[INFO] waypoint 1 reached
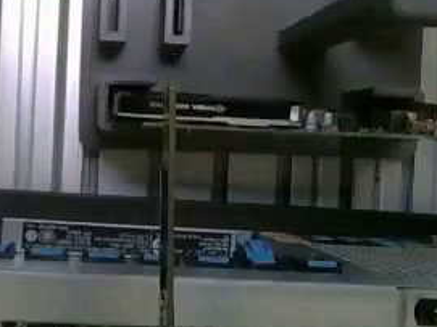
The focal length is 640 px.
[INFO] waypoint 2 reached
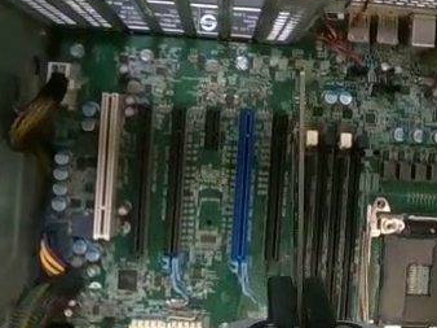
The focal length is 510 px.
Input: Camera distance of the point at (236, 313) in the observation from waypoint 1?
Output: about 21.6 cm
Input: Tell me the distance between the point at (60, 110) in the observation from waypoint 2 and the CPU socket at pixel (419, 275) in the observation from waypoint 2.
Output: about 24.8 cm
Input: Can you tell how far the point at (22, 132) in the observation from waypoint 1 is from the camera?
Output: about 36.2 cm
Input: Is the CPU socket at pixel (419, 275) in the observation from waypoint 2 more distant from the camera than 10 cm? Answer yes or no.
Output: yes
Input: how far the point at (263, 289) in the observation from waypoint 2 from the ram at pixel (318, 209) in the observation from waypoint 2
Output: about 6.1 cm
